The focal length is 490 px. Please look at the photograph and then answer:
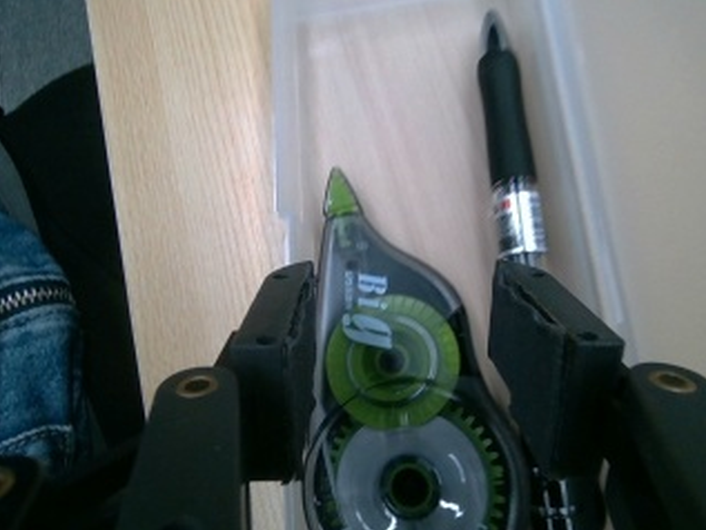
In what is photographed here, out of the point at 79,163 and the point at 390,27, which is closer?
the point at 390,27

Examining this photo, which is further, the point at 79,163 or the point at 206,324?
the point at 79,163

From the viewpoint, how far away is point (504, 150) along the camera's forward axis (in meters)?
0.128

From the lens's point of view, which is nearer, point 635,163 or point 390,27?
point 635,163

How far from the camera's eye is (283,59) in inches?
6.14

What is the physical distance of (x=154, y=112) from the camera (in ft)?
0.524

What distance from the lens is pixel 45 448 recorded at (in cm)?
18.3

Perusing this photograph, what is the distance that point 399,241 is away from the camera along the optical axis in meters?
0.134

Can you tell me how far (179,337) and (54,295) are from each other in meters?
0.105

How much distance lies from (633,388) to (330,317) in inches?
2.12

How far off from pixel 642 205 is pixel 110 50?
0.177 metres

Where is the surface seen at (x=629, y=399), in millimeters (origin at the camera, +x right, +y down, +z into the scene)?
(37, 18, 65)

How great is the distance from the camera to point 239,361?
0.072 m

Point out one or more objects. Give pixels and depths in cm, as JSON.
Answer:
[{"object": "black pen", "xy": [508, 143], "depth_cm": 12.8}, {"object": "green-wheeled correction tape dispenser", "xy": [381, 357], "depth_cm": 9.3}]

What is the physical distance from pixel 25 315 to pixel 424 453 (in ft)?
0.603

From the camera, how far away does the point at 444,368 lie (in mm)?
91

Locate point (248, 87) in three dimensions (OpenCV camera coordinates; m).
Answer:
(-0.034, -0.057, 0.156)

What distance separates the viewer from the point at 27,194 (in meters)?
0.260
